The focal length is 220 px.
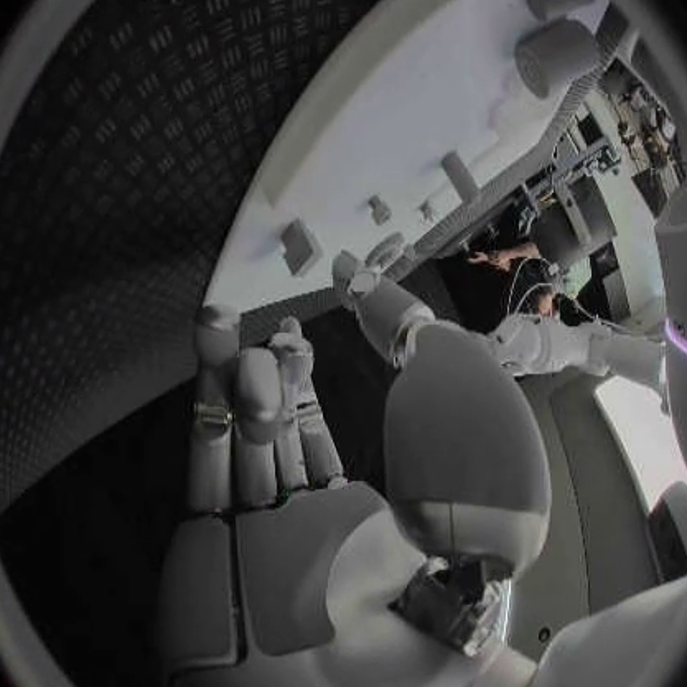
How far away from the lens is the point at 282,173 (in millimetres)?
86

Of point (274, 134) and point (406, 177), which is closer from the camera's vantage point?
point (274, 134)

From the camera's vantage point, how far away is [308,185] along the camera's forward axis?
0.10 m

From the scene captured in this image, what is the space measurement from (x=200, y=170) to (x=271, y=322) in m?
0.22

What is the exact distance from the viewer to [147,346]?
0.436 feet

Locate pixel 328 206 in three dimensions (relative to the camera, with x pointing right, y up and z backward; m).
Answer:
(-0.009, 0.066, -0.124)

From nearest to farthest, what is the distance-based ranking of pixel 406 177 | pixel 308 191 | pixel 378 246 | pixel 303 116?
pixel 303 116 → pixel 308 191 → pixel 406 177 → pixel 378 246

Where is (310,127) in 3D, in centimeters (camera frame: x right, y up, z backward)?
(-1.3, 6.9, -7.3)

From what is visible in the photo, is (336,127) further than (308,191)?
No

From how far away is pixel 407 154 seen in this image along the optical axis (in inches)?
4.52

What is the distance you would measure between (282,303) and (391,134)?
19.5 centimetres

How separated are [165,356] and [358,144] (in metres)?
0.20

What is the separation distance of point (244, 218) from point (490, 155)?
0.27 meters

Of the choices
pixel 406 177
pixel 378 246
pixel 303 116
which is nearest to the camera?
pixel 303 116

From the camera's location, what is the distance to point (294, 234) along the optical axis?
0.13 m

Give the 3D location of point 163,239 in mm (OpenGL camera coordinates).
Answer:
(-86, 41, -82)

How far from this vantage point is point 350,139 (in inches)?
3.25

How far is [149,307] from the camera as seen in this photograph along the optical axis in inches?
4.19

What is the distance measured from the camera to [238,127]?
66 millimetres

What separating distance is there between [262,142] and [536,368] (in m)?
0.56

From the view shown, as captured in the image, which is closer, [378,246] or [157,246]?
[157,246]

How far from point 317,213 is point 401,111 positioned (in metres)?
0.07

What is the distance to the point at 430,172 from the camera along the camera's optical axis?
0.495 feet
